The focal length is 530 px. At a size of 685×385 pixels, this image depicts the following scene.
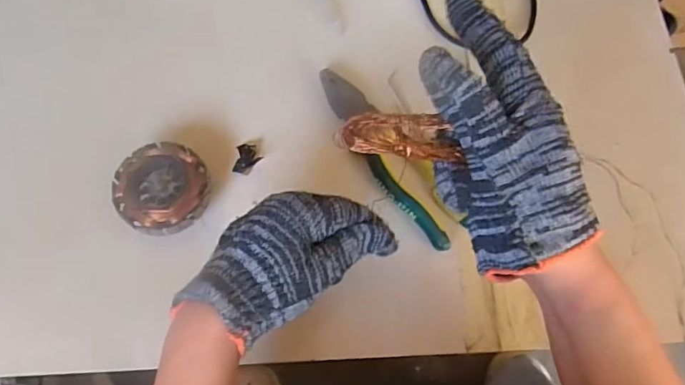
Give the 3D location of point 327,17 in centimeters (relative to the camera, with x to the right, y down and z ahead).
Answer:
(-1.5, -17.1, 52.0)

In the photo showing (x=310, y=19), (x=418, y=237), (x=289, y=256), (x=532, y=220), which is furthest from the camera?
(x=310, y=19)

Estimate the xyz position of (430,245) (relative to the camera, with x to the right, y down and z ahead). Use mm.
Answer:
(73, 45, 442)

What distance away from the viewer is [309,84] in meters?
0.491

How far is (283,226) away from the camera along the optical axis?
31.1 cm

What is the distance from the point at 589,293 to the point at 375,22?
1.114 ft

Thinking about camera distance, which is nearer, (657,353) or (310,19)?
(657,353)

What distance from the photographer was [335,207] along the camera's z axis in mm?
333

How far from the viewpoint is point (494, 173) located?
26.8cm

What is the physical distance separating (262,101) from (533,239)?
298 millimetres

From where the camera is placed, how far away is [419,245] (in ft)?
1.458

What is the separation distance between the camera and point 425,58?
0.866 feet

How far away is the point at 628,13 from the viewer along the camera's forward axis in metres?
0.536

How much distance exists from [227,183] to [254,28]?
0.537 ft

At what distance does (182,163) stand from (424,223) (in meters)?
0.207

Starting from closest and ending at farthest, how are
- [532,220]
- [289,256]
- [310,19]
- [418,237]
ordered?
[532,220], [289,256], [418,237], [310,19]

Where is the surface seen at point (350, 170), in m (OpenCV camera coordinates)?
(0.006, -0.019, 0.463)

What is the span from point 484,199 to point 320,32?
0.989 ft

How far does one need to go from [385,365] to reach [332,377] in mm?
85

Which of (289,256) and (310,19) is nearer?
(289,256)

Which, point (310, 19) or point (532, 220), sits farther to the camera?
point (310, 19)

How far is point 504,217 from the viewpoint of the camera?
269 mm

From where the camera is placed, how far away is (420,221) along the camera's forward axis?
0.446m
